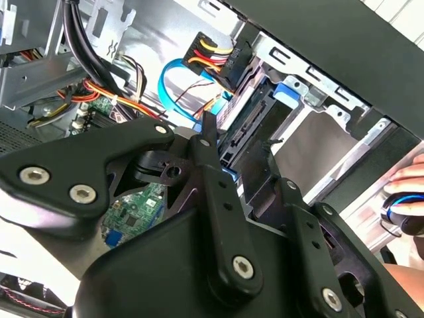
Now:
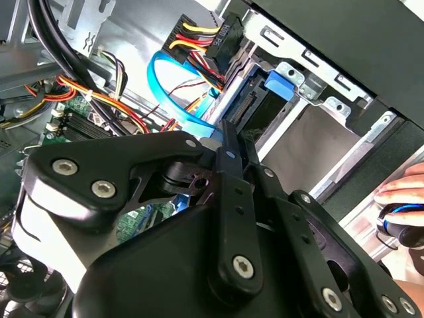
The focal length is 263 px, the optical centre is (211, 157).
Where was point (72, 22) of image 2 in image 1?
[97, 31]
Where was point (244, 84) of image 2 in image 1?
[255, 90]
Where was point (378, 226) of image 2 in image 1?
[382, 215]
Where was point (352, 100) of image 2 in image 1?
[351, 109]
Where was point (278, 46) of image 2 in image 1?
[285, 64]
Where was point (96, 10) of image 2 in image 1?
[118, 20]
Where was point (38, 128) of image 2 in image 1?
[64, 125]
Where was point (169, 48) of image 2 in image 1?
[188, 62]
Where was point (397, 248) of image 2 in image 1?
[400, 235]
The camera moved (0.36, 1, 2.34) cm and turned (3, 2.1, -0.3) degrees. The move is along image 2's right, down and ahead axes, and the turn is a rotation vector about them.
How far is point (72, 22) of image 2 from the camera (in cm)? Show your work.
Same point in image 1: (97, 31)
Lens distortion: small
Corrected for the turn = (97, 31) rotated by (-3, -2.1, 0.3) degrees = (89, 45)
Parallax in y = 45 - 22 = 23 px
Pixels from centre = 45 - 157 = -112 px
Depth = (focal length × move down - pixels from centre × move ahead) / parallax = (263 × 1 - (-112) × 2.34) / 23 = (263 - (-262.08)) / 23 = 525.08 / 23 = 22.8 cm
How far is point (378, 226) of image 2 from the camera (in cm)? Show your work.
Same point in image 1: (382, 215)
Lens distortion: small
Corrected for the turn = (382, 215) rotated by (-3, -2.1, 0.3) degrees = (370, 229)
Parallax in x = 370 - 378 = -8 px, too small to triangulate
Depth by eye ≈ 37.0 cm
